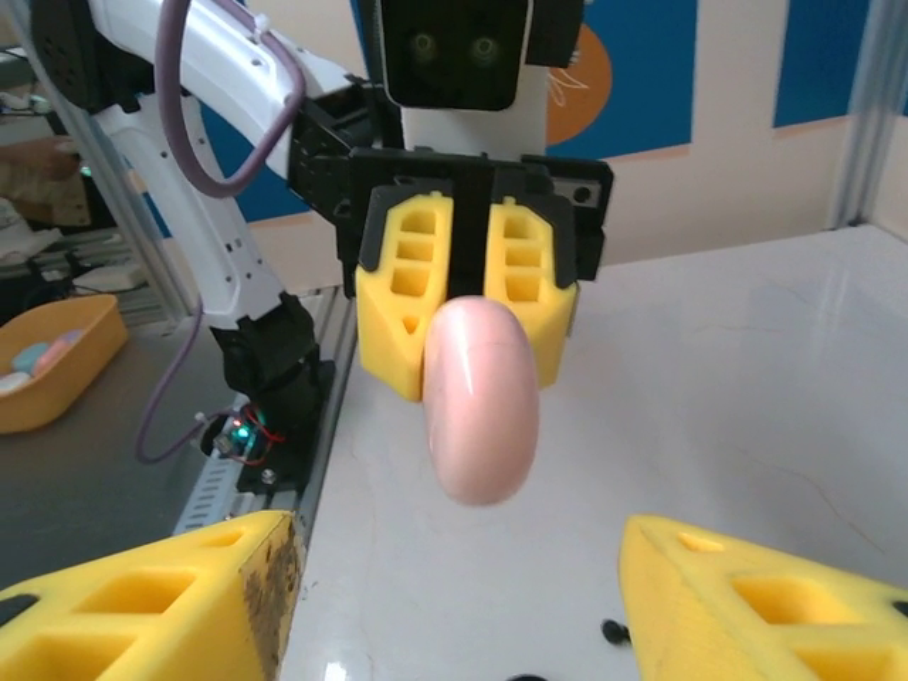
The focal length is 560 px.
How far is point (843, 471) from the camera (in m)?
0.437
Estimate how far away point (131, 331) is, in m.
0.871
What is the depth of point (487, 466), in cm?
11.8
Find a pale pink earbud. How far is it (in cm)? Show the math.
Pixel: (480, 389)
Edges: (480, 297), (480, 504)
Size in pixels = 504 - 297 = 207 px
Real size ~ 4.7 cm
Depth = focal length * real size / size in pixels = 560 * 4.7 / 207 = 12.7 cm
